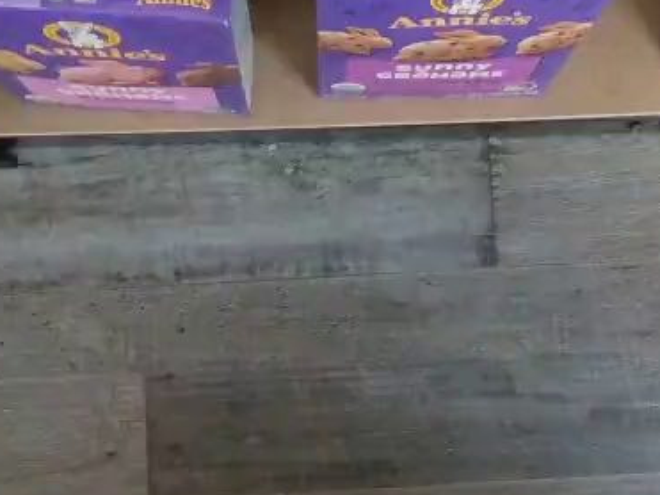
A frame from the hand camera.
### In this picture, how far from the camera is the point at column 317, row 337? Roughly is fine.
71cm

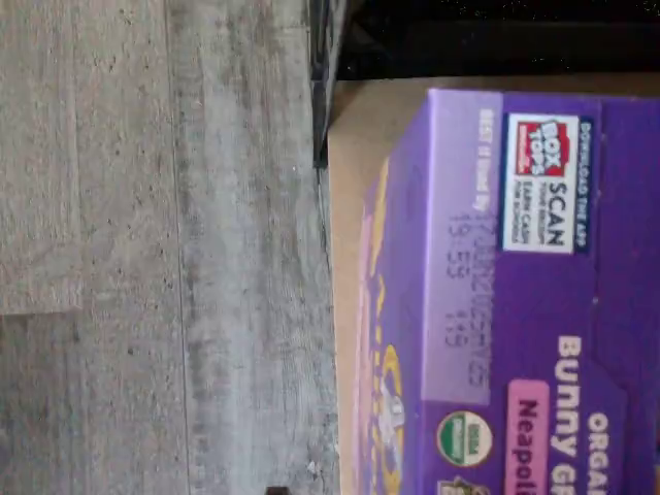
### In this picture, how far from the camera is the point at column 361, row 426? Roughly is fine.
21cm

